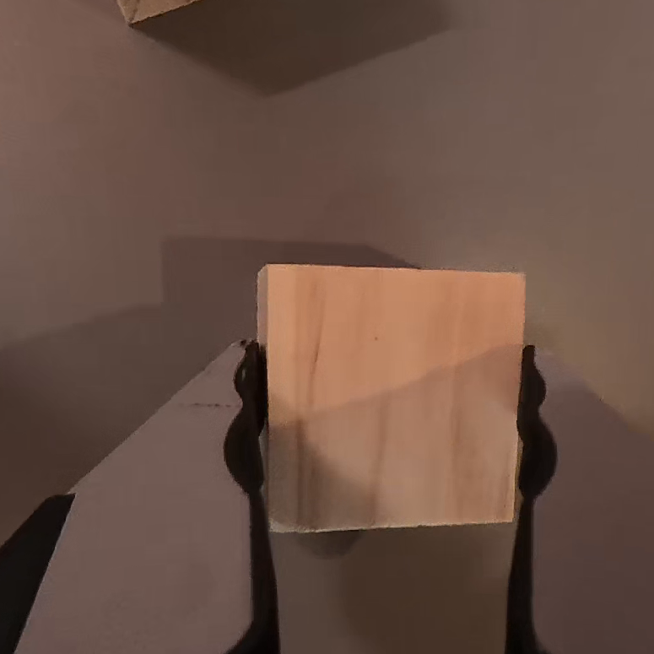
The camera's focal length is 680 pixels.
1. Tell me how far into the scene point (x=200, y=34) sits, measured from the camera.
a. 17.2 cm
b. 24.7 cm
a.
2. Estimate how far from the lens point (x=303, y=400) is.
a. 5.9 cm
b. 27.0 cm
c. 2.8 cm
d. 12.6 cm
d.
3. whats closer to the camera point (x=174, y=470) or point (x=44, y=208)
a. point (x=174, y=470)
b. point (x=44, y=208)
a.
